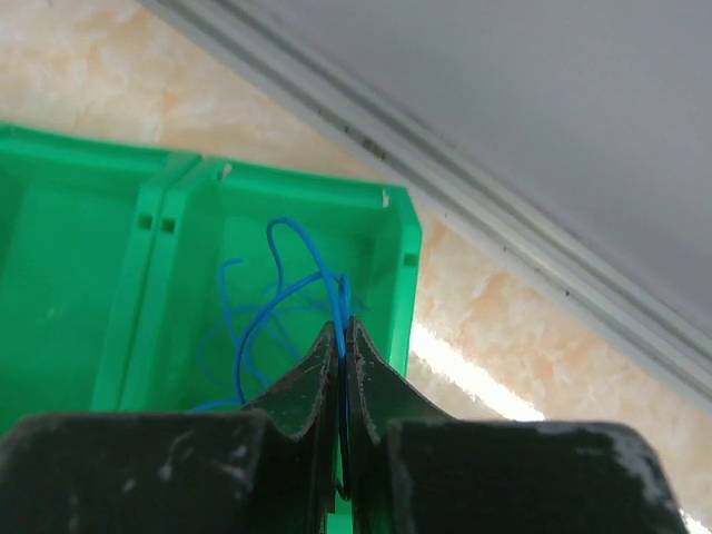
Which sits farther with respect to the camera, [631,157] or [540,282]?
[540,282]

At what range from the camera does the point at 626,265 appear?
314 mm

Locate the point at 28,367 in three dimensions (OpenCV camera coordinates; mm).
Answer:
(-189, 56, 248)

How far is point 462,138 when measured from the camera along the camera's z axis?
33.0 cm

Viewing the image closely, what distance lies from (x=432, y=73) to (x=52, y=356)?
0.981ft

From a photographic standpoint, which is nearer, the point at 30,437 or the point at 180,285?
the point at 30,437

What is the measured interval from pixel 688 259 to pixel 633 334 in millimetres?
64

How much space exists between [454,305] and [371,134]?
0.135 metres

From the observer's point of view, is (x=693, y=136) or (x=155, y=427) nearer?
(x=155, y=427)

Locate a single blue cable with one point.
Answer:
(328, 280)

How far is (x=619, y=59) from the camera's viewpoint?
0.691ft

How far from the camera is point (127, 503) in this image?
0.097ft

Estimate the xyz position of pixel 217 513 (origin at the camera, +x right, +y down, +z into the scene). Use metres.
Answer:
(-0.009, 0.017, 0.029)

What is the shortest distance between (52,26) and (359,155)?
0.219 metres

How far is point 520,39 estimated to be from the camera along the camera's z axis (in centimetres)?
23.4

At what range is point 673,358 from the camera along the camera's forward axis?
0.974ft

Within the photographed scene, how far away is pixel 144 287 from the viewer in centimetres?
18.9

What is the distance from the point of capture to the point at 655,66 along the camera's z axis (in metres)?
0.203
